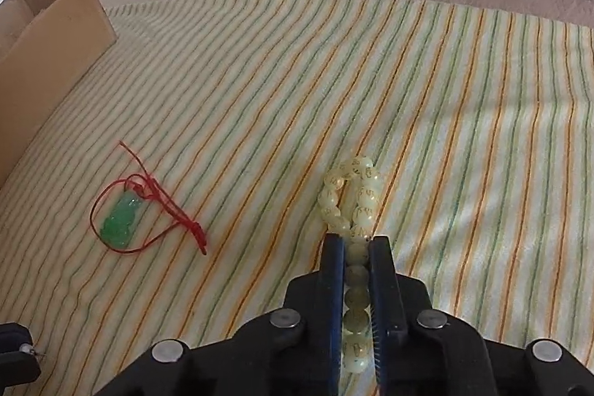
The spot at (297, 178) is 0.0 in above the bed.
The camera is 5.2 in above the bed.
